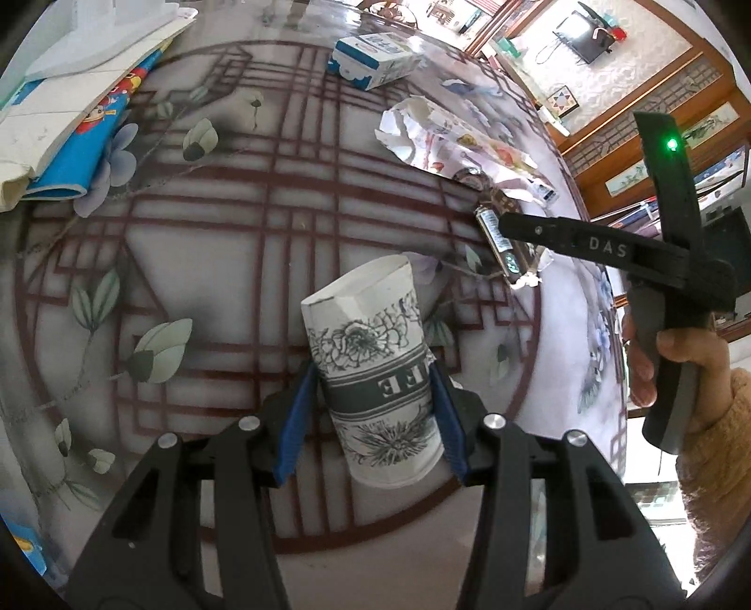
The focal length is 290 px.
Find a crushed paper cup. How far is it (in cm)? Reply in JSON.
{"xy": [364, 327], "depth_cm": 10.1}
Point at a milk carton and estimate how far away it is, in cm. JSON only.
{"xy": [371, 60], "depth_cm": 19.2}
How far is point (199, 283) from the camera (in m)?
0.13
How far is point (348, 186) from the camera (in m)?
0.18
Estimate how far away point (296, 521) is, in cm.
11.0
